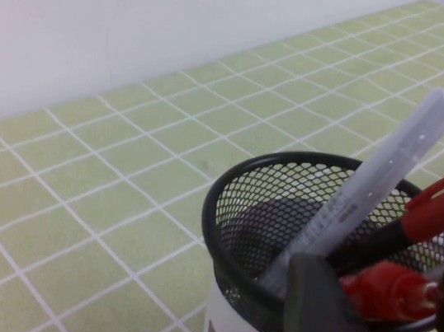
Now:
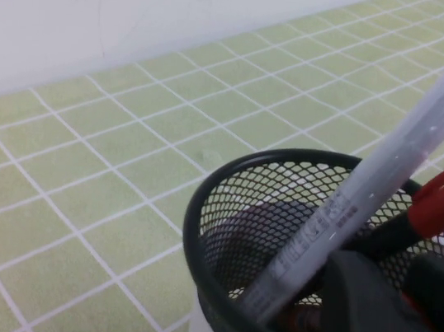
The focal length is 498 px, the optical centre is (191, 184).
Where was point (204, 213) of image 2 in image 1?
[219, 206]
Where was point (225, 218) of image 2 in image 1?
[236, 212]
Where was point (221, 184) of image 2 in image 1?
[233, 182]
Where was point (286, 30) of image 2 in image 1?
[280, 48]
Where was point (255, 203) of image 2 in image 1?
[262, 199]
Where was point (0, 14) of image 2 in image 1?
[17, 40]
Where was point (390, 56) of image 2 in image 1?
[379, 69]
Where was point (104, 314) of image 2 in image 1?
[124, 306]
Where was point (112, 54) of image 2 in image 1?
[119, 74]
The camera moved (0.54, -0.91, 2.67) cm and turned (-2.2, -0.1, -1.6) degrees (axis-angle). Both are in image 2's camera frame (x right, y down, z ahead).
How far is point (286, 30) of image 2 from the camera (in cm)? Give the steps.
Same point in image 1: (280, 48)
Lens distortion: small
Without the rotation = (280, 48) rotated by (2.2, 0.1, 1.6) degrees = (286, 30)
Shift in x = 286 − 286 = 0 px, too small to triangulate
Depth by eye ≈ 52.9 cm
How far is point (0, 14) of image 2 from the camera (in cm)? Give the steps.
Same point in image 1: (17, 40)
Lens distortion: small
Without the rotation = (17, 40) rotated by (2.2, 0.1, 1.6) degrees = (20, 14)
Shift in x = 20 − 0 = 20 px
Pixels from centre = 20 − 191 = -171 px
Depth = (focal length × move right − pixels from centre × move ahead) / shift = (498 × 0.54 − (-171) × 2.67) / 20 = (268.92 − (-456.57)) / 20 = 725.49 / 20 = 36.3 cm
